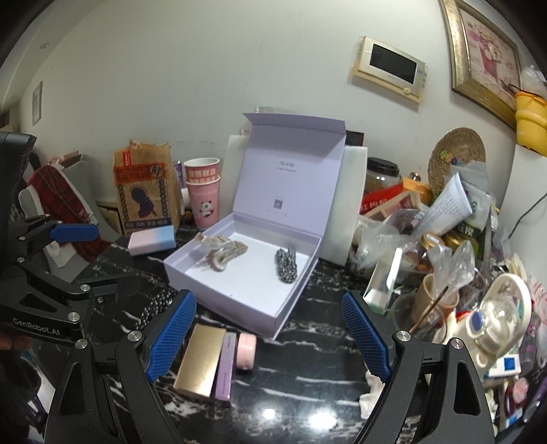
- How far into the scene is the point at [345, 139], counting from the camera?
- 15.1 inches.
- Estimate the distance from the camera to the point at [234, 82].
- 21.9 inches.
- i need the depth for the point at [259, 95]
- 22.3 inches.
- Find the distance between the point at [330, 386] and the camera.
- 8.6 inches.
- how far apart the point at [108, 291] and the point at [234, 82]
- 27.5 inches.
